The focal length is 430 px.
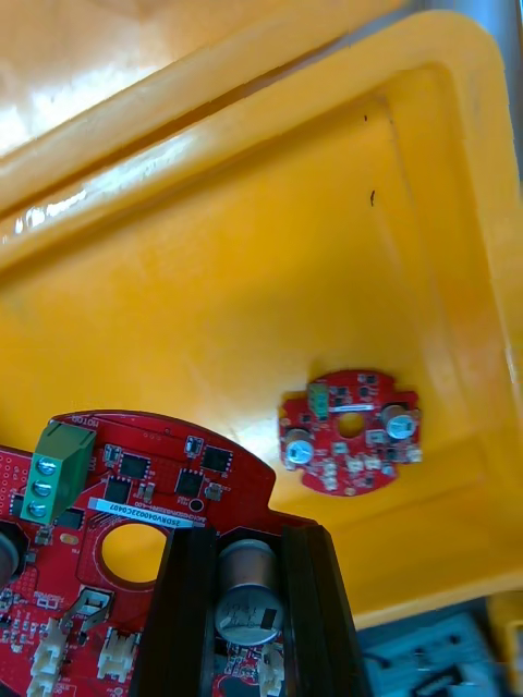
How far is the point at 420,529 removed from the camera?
307 mm

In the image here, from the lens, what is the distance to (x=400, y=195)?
0.221 metres

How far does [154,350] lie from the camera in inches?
10.10

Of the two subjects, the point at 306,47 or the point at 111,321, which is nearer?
the point at 306,47

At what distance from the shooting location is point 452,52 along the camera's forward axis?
0.139 meters

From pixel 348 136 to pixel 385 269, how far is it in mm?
72

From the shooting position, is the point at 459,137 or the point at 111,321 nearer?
the point at 459,137

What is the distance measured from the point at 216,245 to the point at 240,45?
0.343ft

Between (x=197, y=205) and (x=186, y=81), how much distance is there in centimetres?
8.2

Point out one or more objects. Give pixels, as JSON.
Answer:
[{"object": "round red circuit board", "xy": [132, 489]}]

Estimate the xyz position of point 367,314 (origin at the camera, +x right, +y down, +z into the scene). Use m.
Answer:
(0.068, -0.014, 0.248)

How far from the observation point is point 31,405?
0.273 meters

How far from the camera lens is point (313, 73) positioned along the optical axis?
5.56 inches

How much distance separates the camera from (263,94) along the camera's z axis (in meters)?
0.144

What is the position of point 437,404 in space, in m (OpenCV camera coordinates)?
(0.121, 0.043, 0.276)

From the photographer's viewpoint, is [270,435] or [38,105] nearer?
[38,105]

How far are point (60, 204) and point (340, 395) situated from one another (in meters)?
0.186

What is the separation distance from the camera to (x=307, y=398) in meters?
0.270
